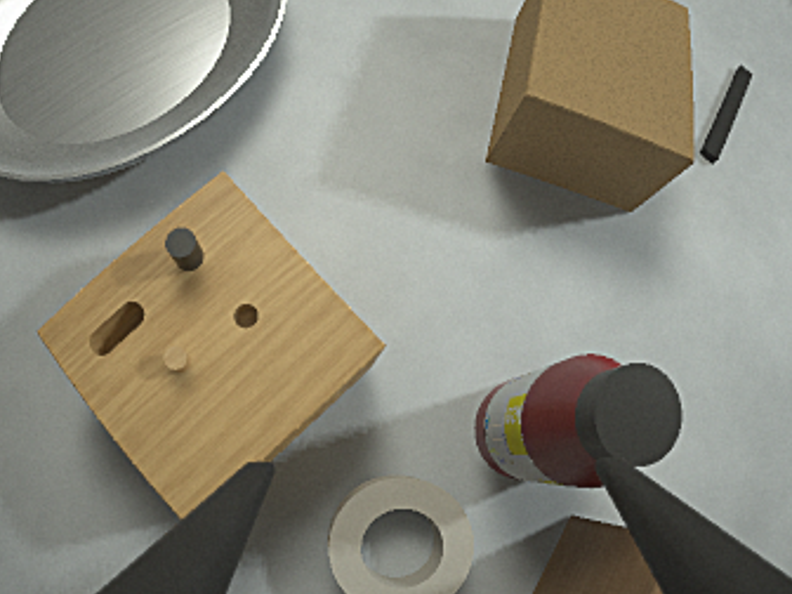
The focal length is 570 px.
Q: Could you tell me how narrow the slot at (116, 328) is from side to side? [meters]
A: 0.009 metres
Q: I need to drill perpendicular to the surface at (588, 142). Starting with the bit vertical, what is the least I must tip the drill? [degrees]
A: 90 deg
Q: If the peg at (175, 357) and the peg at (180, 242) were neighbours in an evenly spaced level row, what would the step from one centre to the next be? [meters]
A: 0.035 metres
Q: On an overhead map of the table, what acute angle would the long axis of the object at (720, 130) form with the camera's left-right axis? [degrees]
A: 54 deg
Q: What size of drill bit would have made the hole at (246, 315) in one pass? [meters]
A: 0.008 metres
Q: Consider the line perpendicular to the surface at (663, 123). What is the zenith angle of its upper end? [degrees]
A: 0 deg
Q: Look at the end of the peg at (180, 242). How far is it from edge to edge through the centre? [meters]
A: 0.010 metres
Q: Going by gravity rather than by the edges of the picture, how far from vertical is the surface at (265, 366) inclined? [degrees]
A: 90 deg
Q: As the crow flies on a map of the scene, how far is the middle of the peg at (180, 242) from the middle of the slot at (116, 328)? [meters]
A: 0.035 metres
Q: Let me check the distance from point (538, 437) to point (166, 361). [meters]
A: 0.118 metres
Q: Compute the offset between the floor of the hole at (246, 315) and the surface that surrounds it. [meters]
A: 0.007 metres
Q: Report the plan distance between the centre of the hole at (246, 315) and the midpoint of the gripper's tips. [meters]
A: 0.071 metres
